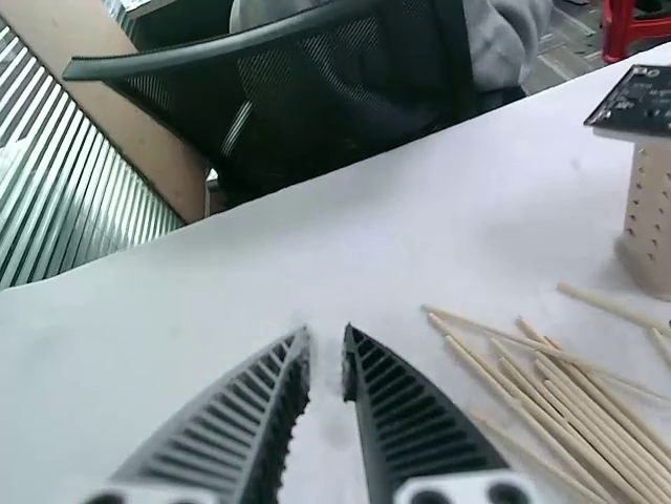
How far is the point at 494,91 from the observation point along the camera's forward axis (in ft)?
2.527

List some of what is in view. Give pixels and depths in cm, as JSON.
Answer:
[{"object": "office chair", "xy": [346, 84], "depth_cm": 61.0}]

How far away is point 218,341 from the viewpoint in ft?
1.509

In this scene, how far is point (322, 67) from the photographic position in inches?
22.60

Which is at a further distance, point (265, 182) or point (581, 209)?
point (265, 182)

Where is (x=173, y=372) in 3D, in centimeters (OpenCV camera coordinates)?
(-15.6, 11.4, 45.4)

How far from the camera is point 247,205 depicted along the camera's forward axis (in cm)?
58.9

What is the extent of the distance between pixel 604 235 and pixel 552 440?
0.183 m

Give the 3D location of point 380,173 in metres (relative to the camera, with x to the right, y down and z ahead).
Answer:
(0.050, -0.091, 0.547)

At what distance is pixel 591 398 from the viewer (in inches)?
12.69

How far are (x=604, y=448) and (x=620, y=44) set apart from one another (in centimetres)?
185.1

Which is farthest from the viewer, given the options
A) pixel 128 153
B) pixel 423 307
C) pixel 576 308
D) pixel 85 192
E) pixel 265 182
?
pixel 128 153

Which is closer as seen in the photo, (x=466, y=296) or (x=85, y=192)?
(x=466, y=296)

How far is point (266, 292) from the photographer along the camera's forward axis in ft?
1.581

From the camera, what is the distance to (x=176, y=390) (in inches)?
17.26

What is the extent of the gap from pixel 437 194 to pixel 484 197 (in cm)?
4.8

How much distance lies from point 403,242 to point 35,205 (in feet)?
2.259

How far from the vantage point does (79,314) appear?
1.822ft
